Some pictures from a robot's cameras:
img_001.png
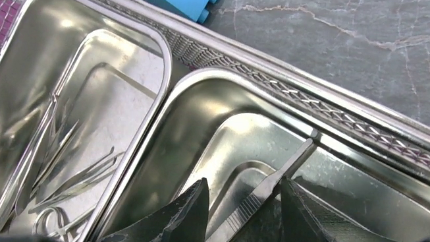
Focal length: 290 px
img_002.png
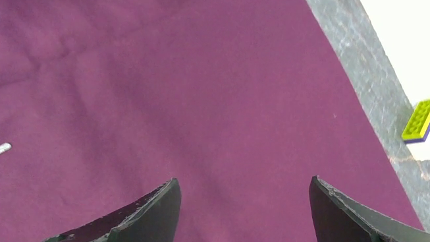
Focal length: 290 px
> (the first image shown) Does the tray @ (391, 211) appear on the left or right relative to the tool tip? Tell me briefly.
My answer: right.
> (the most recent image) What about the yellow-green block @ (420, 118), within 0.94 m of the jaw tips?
Yep
